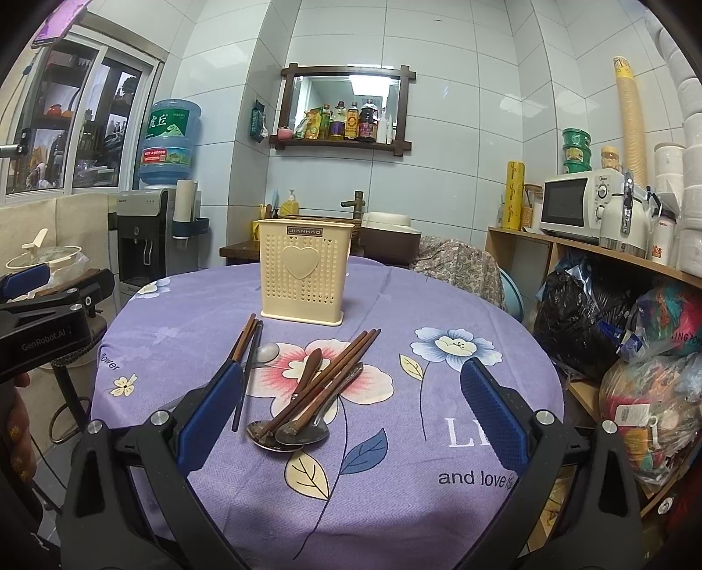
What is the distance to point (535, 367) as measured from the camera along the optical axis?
1.020ft

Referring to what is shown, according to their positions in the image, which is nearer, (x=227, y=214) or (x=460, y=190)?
(x=227, y=214)

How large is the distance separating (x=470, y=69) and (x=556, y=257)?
125.8 cm

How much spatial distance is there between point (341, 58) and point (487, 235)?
4.499 ft

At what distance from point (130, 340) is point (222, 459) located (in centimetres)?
24.8

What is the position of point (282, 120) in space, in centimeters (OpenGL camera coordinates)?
(-39.6, 93.9, -131.4)

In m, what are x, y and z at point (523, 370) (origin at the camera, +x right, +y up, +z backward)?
(0.239, -0.121, -0.306)

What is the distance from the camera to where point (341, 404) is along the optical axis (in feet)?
0.80

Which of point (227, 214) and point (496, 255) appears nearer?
point (227, 214)

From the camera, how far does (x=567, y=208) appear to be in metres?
0.77

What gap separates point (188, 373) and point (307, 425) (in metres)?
0.15

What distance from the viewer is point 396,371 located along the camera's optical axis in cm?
30.9

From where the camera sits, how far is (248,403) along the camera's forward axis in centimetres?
22.5

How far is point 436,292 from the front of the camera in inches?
25.22

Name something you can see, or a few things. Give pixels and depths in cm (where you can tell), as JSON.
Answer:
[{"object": "microwave", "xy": [579, 202]}, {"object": "round purple table", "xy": [439, 395], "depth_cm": 26.3}, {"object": "cream perforated utensil holder", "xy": [305, 272], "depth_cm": 39.9}, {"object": "wooden spoon", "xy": [309, 368], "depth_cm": 28.8}]

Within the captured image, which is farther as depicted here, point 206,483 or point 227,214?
point 227,214

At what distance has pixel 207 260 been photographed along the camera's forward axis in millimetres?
1147

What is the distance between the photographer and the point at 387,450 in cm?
18.7
